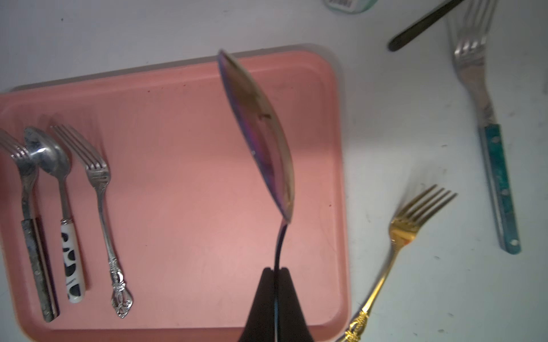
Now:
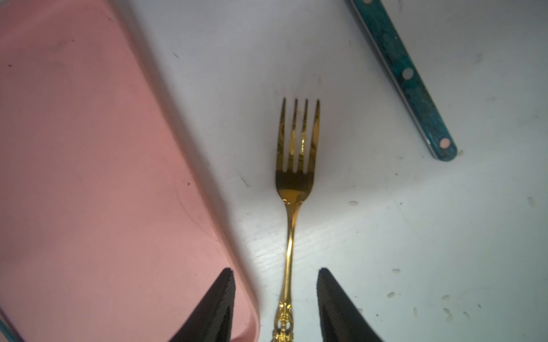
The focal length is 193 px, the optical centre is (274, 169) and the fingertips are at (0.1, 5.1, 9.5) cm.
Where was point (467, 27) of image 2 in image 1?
out of view
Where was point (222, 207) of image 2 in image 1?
[345, 230]
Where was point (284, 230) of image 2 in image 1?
[382, 260]
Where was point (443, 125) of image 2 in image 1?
[516, 231]
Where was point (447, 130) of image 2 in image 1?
[518, 235]
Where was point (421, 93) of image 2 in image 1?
[509, 206]
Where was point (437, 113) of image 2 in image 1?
[516, 222]
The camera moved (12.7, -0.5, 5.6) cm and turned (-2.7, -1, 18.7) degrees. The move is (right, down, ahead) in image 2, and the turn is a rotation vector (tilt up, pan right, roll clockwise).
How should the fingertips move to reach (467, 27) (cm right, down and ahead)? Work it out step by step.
Same point in image 1: out of view, so can't triangulate
Estimated depth ≈ 11.5 cm
Right of the camera ≈ 11.5 cm
Down from the camera ≈ -7.9 cm
From the fingertips = (right, down, depth) - fingertips = (11.5, -7.9, 11.5) - (0.1, 5.1, 9.5) = (11.4, -13.0, 2.0) cm
Between the fingers? no
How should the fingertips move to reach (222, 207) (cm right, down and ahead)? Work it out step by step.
Same point in image 1: (345, 230)
Lens distortion: small
Without the rotation = (345, 230) rotated by (2.7, 1, -18.7) degrees = (362, 194)
Shift in x = 362 - 222 = 140 px
Pixels from centre = 362 - 274 = 88 px
Depth = (focal length * move right - pixels from centre * move ahead) / shift = (193 * 12.7 - 88 * 5.6) / 140 = (2451.1 - 492.8) / 140 = 1958.3 / 140 = 14.0 cm
Right of the camera ≈ -3.8 cm
Down from the camera ≈ 2.6 cm
From the fingertips = (right, down, depth) - fingertips = (-3.8, 2.6, 14.0) - (0.1, 5.1, 9.5) = (-3.9, -2.5, 4.5) cm
Between the fingers? no
